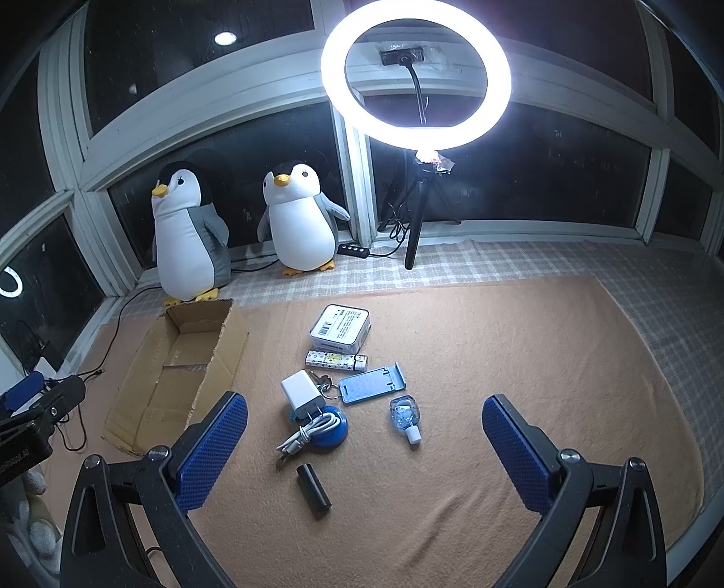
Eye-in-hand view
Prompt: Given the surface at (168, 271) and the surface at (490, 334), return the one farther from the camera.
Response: The surface at (168, 271) is the farther one.

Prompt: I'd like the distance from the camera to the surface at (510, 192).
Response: About 0.535 metres.

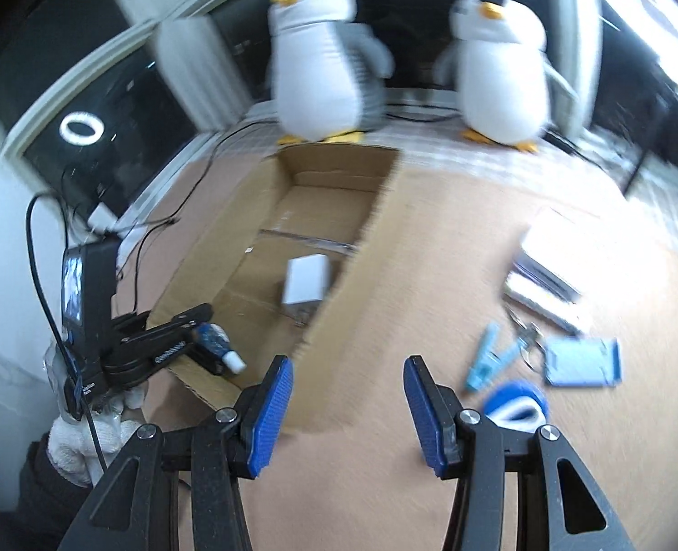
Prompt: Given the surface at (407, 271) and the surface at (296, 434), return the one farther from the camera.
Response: The surface at (407, 271) is the farther one.

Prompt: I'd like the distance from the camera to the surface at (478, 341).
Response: About 0.193 metres.

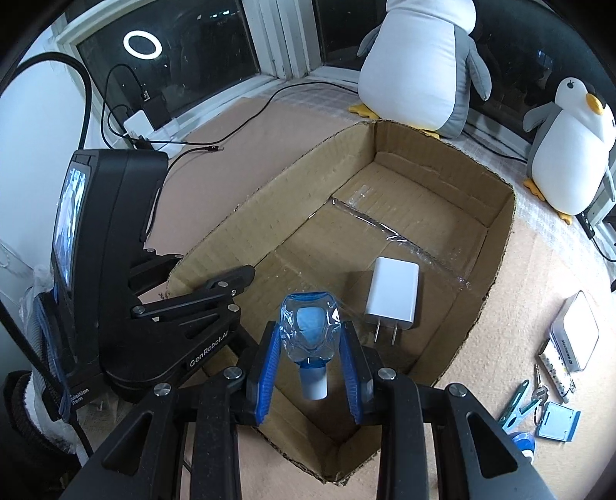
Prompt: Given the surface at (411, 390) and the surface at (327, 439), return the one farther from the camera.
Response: The surface at (327, 439) is the farther one.

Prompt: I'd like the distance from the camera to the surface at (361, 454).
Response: About 0.092 metres.

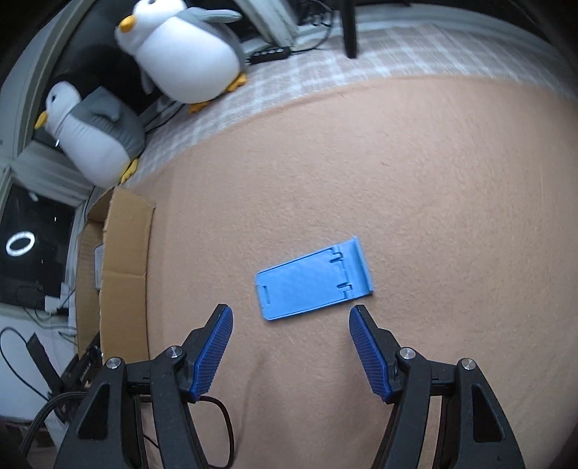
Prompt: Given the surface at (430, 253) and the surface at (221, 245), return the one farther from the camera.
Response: The surface at (221, 245) is the farther one.

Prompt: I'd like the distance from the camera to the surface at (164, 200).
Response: About 0.243 metres.

